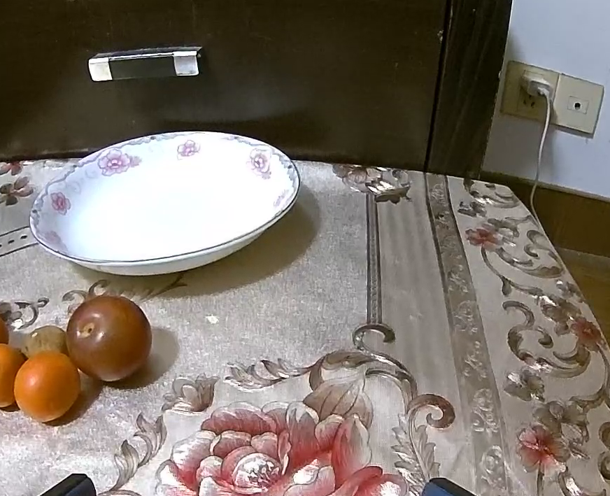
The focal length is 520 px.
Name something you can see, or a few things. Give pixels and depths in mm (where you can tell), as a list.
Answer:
- white cable (543, 137)
- large tomato (108, 337): 220 mm
- empty white floral plate (163, 203): 369 mm

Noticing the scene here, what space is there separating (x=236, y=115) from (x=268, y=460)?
11.38 inches

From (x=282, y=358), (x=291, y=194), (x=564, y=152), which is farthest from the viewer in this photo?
(x=564, y=152)

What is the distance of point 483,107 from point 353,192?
0.13 m

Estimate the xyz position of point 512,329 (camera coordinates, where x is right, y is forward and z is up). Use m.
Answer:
(0.117, 0.274, -0.042)

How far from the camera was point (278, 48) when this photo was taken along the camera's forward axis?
0.38 metres

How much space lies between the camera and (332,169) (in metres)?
0.41

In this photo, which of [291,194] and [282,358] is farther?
[291,194]

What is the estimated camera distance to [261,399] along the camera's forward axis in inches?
9.07

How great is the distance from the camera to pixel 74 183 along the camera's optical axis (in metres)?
0.36

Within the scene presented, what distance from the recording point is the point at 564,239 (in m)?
0.86

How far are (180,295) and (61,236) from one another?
3.89 inches

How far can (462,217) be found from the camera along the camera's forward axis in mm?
375

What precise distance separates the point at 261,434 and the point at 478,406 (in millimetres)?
103

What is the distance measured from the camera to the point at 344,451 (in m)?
0.21

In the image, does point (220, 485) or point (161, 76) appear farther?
point (161, 76)

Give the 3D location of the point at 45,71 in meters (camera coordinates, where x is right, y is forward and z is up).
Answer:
(-0.215, 0.392, 0.164)

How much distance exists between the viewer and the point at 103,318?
0.735 ft
